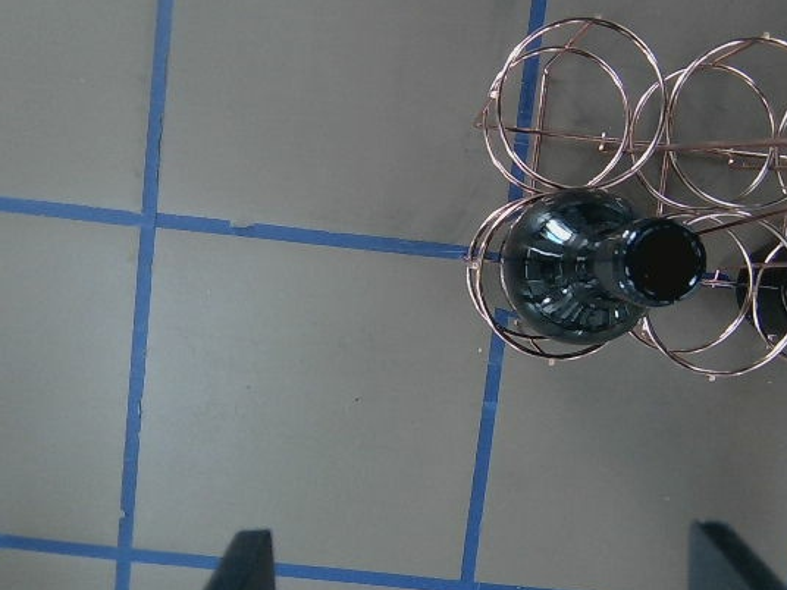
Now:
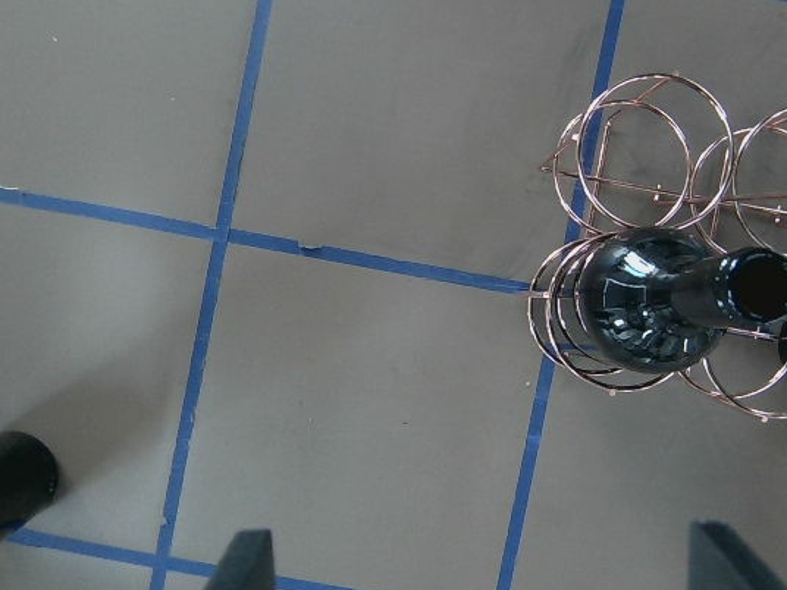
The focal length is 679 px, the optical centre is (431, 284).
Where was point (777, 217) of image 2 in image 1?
[730, 158]
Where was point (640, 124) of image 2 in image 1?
[580, 68]
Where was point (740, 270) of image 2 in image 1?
[637, 246]
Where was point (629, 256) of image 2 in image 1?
[550, 222]
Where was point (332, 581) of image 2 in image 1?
[297, 561]
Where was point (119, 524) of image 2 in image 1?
[78, 520]
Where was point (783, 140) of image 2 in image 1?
[727, 76]
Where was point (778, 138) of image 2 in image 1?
[729, 73]
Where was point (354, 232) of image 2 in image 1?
[287, 207]
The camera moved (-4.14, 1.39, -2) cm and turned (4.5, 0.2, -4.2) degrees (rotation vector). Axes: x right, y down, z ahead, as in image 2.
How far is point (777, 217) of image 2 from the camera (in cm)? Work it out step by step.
In image 1: (730, 158)
Lens distortion: small
Corrected for the turn = (730, 158) rotated by (-4.5, -0.2, 4.2) degrees = (731, 234)
Disparity in x = 731 - 777 = -46 px
Pixels from centre = 731 - 431 = 300 px
Depth = (focal length * move right - pixels from centre * move ahead) / disparity = (679 * (-4.14) - 300 * (-2)) / (-46) = (-2811.06 - (-600)) / (-46) = -2211.06 / (-46) = 48.1 cm
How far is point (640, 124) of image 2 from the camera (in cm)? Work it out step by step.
In image 1: (580, 68)
Lens distortion: small
Corrected for the turn = (580, 68) rotated by (-4.5, -0.2, 4.2) degrees = (588, 137)
Disparity in x = 588 - 640 = -52 px
Pixels from centre = 588 - 431 = 157 px
Depth = (focal length * move right - pixels from centre * move ahead) / disparity = (679 * (-4.14) - 157 * (-2)) / (-52) = (-2811.06 - (-314)) / (-52) = -2497.06 / (-52) = 48.0 cm
